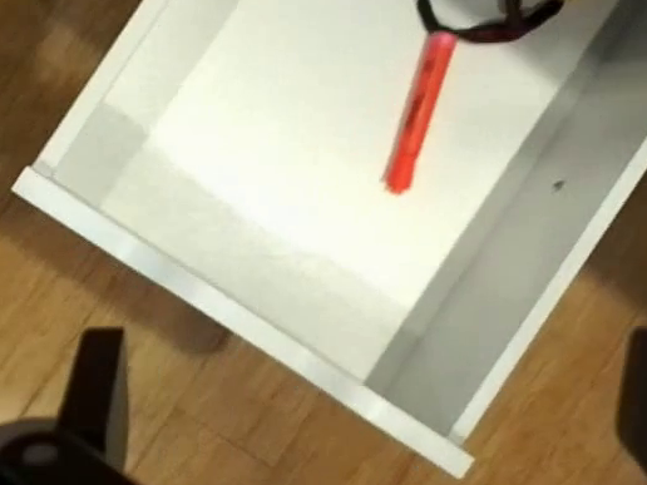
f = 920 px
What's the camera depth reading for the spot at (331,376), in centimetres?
approx. 56.1 centimetres
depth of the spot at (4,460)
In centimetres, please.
approx. 10.9 centimetres
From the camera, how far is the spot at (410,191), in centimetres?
approx. 69.9 centimetres
